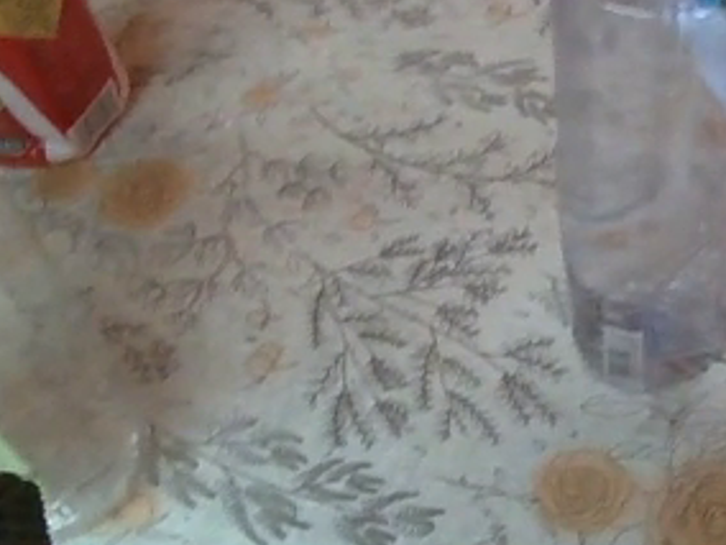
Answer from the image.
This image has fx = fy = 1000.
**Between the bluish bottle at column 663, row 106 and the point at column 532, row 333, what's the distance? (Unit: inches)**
It comes to 5.3 in.

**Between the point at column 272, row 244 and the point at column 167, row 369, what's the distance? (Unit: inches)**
It comes to 2.4 in.

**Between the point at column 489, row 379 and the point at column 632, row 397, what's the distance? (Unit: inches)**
It comes to 1.9 in.

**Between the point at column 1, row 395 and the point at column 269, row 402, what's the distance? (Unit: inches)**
It comes to 3.7 in.

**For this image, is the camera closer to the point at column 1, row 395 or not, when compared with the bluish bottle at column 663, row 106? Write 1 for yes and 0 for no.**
0

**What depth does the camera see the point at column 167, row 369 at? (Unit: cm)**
It's roughly 36.3 cm from the lens.

